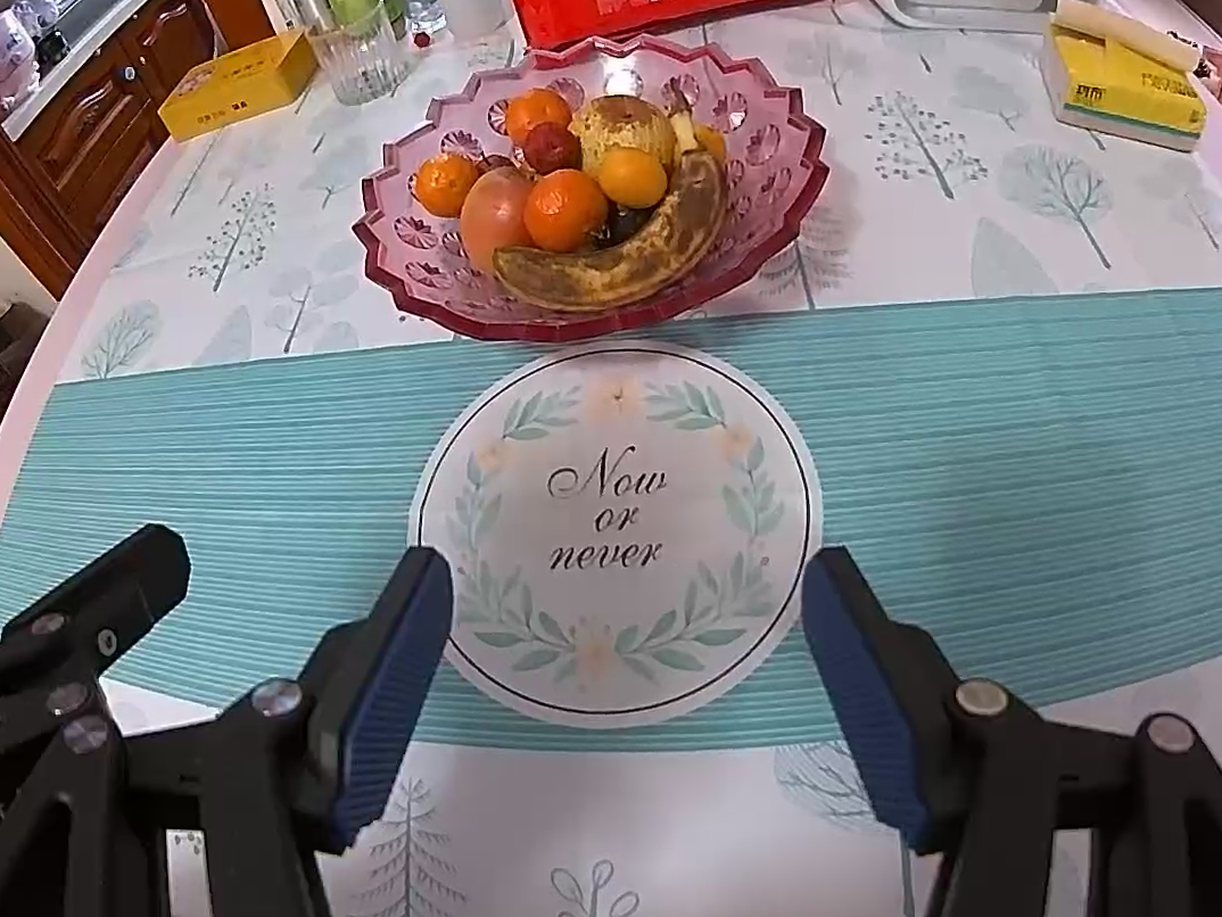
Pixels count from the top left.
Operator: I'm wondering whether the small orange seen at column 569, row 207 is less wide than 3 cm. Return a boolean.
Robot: false
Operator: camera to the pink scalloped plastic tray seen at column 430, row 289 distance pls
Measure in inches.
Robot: It's roughly 14.4 in from the lens.
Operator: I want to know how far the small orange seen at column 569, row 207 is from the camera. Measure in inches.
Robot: About 13.8 in from the camera.
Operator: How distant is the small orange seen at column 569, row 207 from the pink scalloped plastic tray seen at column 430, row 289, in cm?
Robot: My estimate is 8.8 cm.
